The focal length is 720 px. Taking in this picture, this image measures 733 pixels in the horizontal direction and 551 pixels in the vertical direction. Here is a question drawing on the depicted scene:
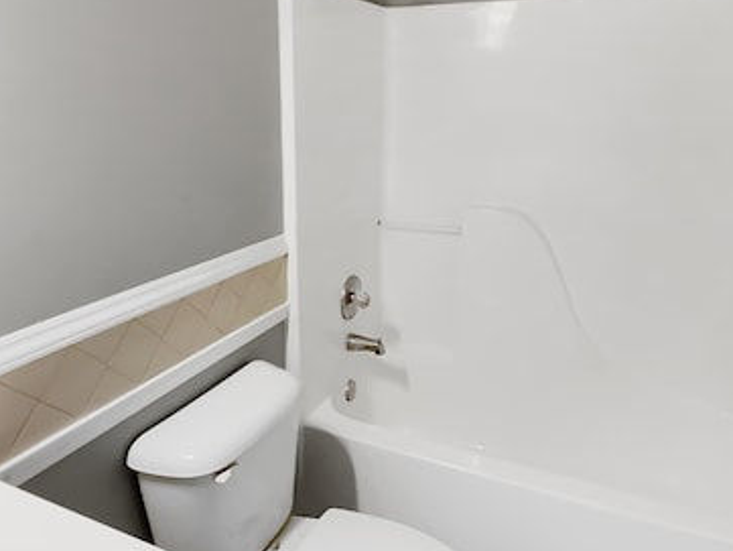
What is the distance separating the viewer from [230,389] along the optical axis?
1.53 meters

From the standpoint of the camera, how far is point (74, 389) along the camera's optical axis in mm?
1180

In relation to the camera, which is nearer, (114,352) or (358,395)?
(114,352)

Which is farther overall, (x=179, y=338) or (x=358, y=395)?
(x=358, y=395)

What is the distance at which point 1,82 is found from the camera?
103 centimetres

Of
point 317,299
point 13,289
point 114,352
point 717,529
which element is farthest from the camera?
point 317,299

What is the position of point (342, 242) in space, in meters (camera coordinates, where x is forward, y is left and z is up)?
(2.15, 0.08, 0.09)

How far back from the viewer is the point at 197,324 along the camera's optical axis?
1506 mm

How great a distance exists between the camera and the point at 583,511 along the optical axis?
66.8 inches

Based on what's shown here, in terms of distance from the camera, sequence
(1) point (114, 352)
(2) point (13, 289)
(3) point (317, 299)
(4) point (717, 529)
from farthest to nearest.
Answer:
(3) point (317, 299) > (4) point (717, 529) > (1) point (114, 352) > (2) point (13, 289)

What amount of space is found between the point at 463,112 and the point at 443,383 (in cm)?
85

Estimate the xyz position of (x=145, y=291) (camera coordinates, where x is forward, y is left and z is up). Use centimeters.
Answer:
(135, 43, -3)

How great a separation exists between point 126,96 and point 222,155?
31 centimetres

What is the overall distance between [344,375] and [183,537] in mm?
919

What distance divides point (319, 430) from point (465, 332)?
2.09 ft

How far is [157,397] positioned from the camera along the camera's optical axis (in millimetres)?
1388

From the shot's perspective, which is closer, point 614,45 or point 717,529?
point 717,529

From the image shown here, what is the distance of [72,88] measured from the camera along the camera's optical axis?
46.0 inches

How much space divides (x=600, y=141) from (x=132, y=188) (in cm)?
141

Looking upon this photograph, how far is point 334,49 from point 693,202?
3.50ft

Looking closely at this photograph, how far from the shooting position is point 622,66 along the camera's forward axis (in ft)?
6.97

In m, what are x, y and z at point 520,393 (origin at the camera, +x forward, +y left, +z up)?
(2.26, -0.47, -0.37)

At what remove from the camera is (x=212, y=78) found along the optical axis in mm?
1522
